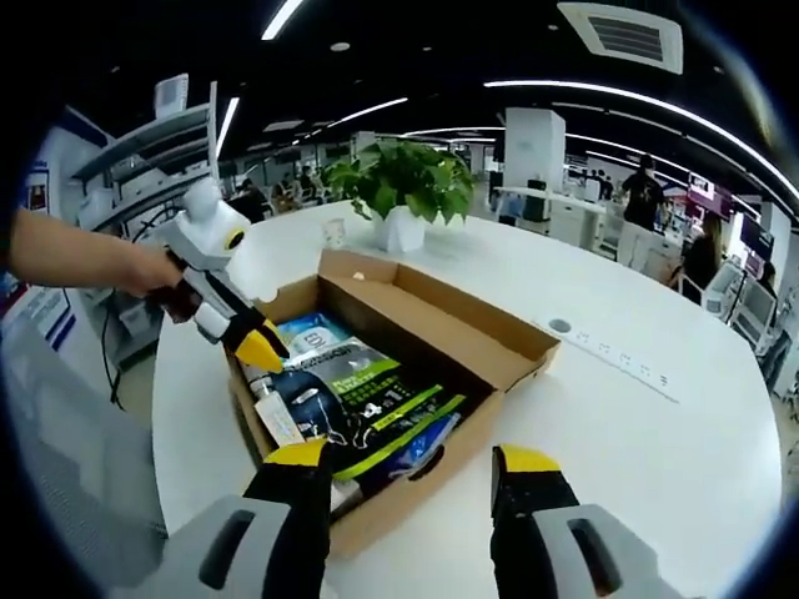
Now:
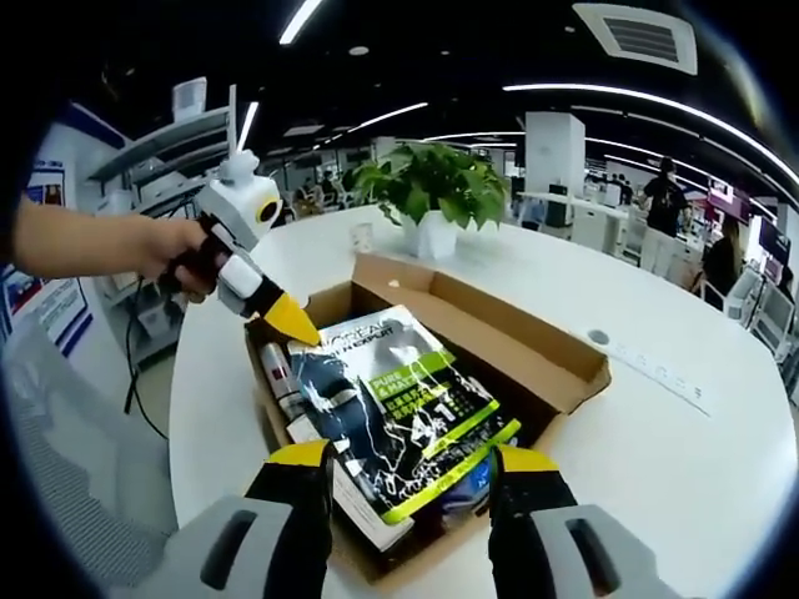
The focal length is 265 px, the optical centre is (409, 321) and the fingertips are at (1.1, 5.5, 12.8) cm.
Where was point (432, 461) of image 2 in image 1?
[380, 431]
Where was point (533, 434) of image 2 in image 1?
[470, 408]
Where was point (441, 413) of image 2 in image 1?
[390, 396]
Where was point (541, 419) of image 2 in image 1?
[478, 395]
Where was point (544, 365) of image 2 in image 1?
[499, 350]
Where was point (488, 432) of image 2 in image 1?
[435, 405]
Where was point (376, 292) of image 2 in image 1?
[340, 285]
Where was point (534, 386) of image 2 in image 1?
[477, 367]
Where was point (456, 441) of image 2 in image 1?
[404, 415]
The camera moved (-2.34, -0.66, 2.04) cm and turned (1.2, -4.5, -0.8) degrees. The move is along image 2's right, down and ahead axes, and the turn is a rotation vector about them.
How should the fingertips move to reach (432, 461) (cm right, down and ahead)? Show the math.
Same point in image 1: (380, 431)
Lens distortion: too large to triangulate
Estimated depth ≈ 14.7 cm
Right of the camera ≈ 1.4 cm
Down from the camera ≈ 8.6 cm
From the fingertips = (right, down, depth) - fingertips = (1.4, 8.6, 14.7) - (1.1, 5.5, 12.8) = (0.3, 3.1, 1.9) cm
Is that point where the fingertips would close? no
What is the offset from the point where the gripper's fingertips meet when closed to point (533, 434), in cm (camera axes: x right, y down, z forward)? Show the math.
Same point in image 1: (470, 408)
Lens distortion: too large to triangulate
Estimated depth ≈ 15.9 cm
Right of the camera ≈ 8.7 cm
Down from the camera ≈ 8.0 cm
From the fingertips = (right, down, depth) - fingertips = (8.7, 8.0, 15.9) - (1.1, 5.5, 12.8) = (7.6, 2.5, 3.1) cm
Is that point where the fingertips would close? no
